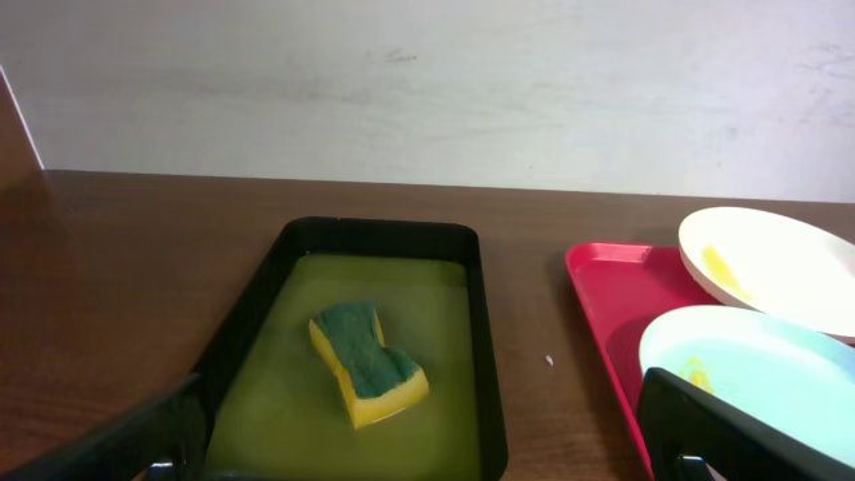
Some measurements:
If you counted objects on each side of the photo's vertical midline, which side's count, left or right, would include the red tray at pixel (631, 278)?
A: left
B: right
B

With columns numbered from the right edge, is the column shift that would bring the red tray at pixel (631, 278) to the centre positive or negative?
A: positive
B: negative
A

